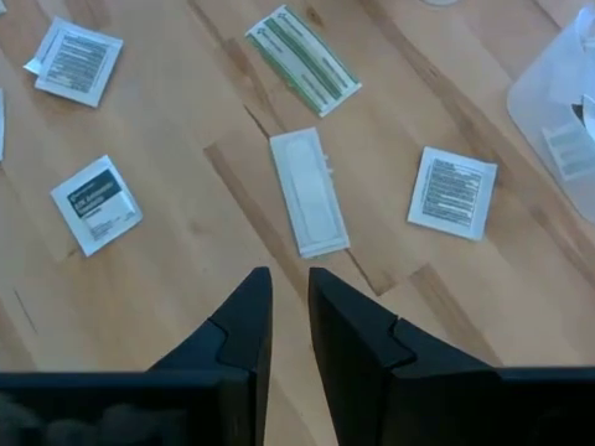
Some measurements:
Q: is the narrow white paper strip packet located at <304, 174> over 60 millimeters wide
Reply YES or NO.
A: NO.
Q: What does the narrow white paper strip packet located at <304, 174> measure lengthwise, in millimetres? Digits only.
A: 89
